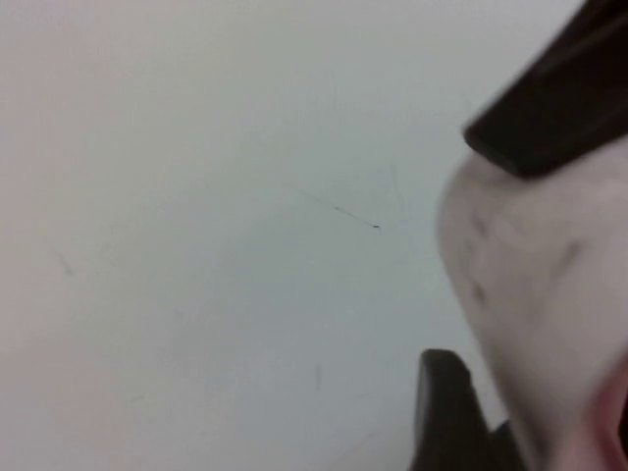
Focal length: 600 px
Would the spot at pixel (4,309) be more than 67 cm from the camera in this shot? nope
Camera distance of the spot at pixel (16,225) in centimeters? about 37.7 cm
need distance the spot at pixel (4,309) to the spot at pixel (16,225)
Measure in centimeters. about 5.4 cm
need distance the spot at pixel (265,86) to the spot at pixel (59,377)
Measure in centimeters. about 24.1 cm
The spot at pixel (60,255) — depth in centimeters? about 39.1 cm
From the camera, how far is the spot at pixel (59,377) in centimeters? about 40.1 cm
